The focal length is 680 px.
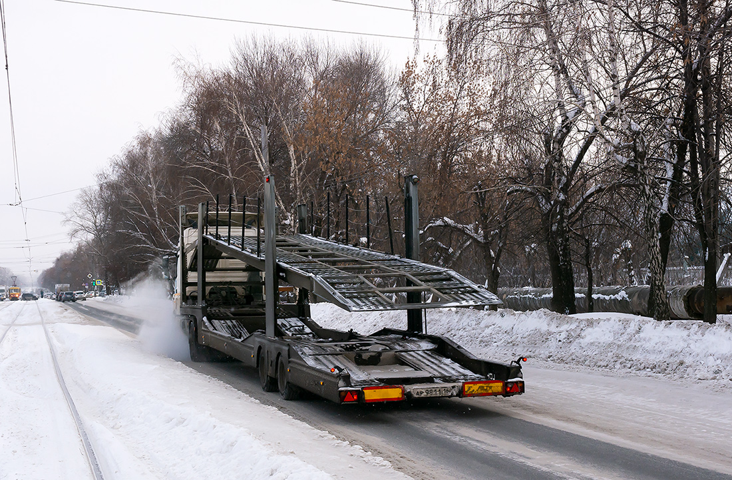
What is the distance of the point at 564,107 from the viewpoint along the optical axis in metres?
14.6

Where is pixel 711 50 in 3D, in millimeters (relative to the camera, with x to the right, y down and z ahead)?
(5778, -3165, 11391)

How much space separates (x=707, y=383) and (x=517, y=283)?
31.1 metres

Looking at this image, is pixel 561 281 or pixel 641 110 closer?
pixel 641 110

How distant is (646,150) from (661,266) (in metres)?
2.58

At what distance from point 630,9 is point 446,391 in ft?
28.5

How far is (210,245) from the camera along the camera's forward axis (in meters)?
14.8

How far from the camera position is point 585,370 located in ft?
38.9

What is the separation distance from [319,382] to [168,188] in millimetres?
38926

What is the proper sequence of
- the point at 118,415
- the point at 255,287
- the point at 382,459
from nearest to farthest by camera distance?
1. the point at 382,459
2. the point at 118,415
3. the point at 255,287

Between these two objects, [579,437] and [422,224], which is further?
[422,224]

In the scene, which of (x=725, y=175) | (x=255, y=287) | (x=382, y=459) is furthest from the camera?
(x=255, y=287)

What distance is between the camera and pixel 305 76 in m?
34.5

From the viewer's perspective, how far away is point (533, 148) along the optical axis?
1805 cm

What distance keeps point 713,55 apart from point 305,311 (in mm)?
9556

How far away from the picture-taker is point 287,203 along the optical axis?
112 feet

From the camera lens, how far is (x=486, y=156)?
18.3m

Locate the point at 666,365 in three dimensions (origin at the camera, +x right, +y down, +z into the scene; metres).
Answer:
(4.90, 2.05, 11.09)

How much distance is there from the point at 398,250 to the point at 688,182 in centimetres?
1572

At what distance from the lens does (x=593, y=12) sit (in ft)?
42.1

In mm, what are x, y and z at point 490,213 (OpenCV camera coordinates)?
(4436, -951, 24312)

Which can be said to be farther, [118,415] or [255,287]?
[255,287]

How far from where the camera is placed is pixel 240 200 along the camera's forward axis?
36188 millimetres
